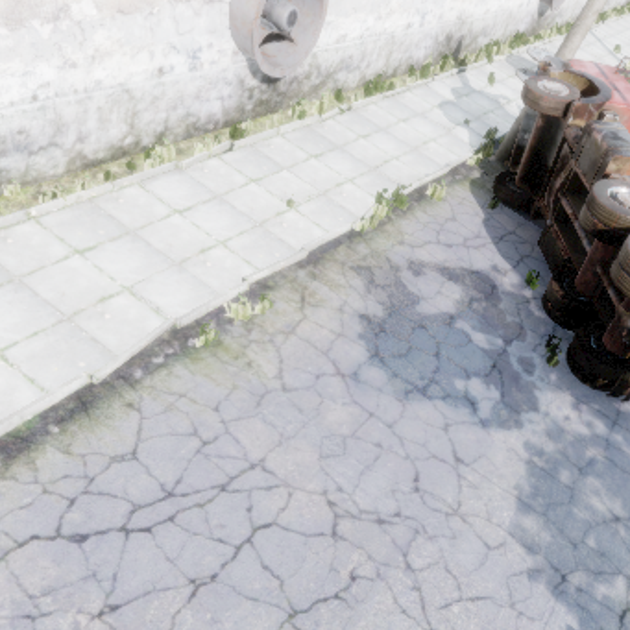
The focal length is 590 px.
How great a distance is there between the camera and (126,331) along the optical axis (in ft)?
28.8

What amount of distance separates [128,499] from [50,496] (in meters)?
0.79

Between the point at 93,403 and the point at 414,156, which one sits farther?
the point at 414,156

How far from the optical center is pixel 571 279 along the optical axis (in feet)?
38.3

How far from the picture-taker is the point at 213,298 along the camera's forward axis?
31.1 feet

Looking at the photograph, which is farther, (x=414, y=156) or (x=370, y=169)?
(x=414, y=156)

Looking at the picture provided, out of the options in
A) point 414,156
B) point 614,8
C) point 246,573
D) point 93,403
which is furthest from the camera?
point 614,8

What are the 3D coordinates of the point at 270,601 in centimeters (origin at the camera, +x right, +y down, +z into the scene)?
(-48, 319, 635)

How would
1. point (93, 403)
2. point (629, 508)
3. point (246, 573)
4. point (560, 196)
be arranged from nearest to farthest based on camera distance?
point (246, 573)
point (93, 403)
point (629, 508)
point (560, 196)

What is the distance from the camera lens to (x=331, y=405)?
8.61 m

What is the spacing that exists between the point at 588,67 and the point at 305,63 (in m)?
6.71

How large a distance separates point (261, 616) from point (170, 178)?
8.18 meters

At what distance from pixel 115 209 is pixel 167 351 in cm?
330

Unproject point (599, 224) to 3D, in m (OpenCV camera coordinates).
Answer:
(4.98, -1.55, 9.99)

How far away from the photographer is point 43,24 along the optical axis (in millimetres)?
9349

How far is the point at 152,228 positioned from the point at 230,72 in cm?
421

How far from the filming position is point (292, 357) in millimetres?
9143

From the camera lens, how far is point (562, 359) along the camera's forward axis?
422 inches

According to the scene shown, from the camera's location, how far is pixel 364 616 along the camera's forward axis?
642cm

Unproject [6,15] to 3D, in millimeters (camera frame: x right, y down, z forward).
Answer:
(-3977, -3864, 8893)

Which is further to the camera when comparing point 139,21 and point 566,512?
point 139,21

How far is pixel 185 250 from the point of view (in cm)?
1039

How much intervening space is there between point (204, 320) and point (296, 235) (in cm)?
300
